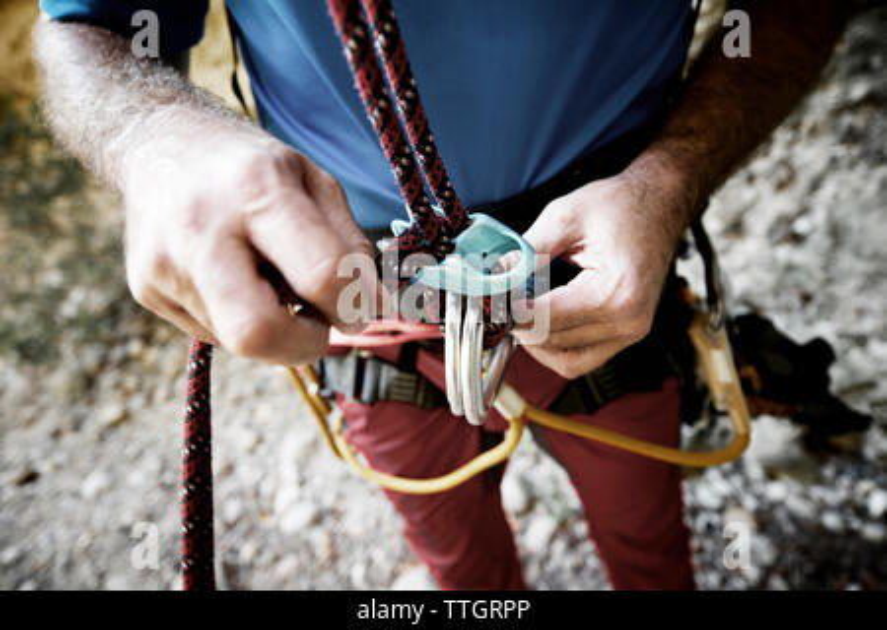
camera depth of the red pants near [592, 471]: 57.9 cm.
